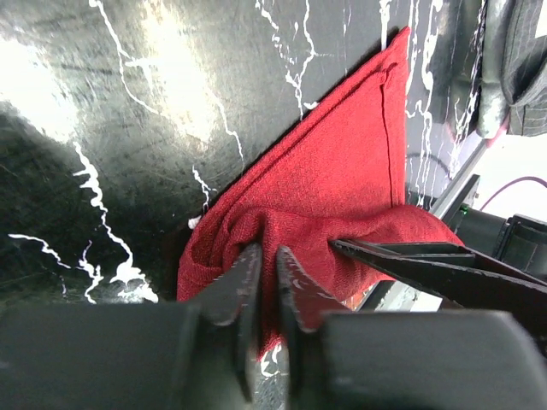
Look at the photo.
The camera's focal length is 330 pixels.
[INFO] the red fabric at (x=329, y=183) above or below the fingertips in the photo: Above.
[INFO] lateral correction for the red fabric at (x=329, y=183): Right.
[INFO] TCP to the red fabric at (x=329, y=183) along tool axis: 6 centimeters.
